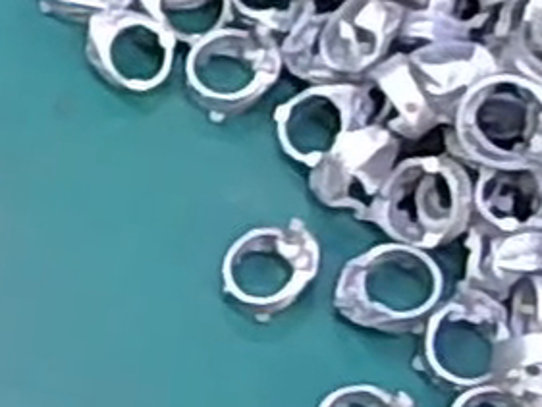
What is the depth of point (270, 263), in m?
0.399
